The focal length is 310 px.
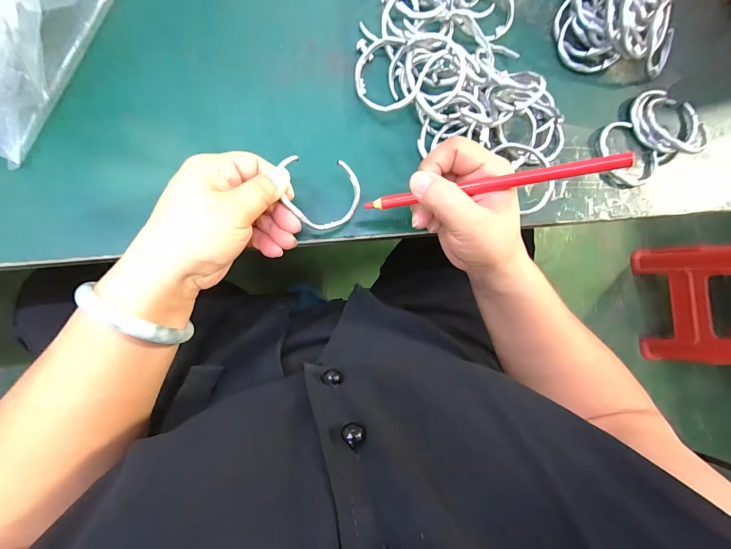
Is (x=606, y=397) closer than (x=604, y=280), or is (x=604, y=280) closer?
(x=606, y=397)

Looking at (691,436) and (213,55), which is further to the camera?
(691,436)

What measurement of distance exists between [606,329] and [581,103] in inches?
41.15

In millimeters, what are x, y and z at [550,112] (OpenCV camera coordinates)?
(170, -149, 289)

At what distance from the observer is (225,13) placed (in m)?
0.272

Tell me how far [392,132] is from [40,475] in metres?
0.332

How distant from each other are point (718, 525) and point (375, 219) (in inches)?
10.07

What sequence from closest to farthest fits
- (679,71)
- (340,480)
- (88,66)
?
(340,480)
(88,66)
(679,71)

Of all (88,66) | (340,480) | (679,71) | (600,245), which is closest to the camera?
(340,480)

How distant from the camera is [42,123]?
9.55 inches

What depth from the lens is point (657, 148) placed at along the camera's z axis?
1.011ft

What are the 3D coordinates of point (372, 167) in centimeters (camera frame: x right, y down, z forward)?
(0.6, -9.5, 27.9)

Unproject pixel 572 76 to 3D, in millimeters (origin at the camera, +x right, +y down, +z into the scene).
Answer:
(205, -195, 310)

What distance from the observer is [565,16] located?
306 millimetres

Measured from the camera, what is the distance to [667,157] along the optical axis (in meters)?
0.311

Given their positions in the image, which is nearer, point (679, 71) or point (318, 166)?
point (318, 166)

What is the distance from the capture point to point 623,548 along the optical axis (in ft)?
0.406

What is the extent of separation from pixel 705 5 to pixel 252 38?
45.7 centimetres

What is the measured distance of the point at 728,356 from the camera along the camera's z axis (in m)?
1.010

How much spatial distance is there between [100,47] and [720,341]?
5.062ft

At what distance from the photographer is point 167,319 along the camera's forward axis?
0.655 ft

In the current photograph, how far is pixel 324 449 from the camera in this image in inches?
5.50

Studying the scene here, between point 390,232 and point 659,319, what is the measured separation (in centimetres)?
127.2
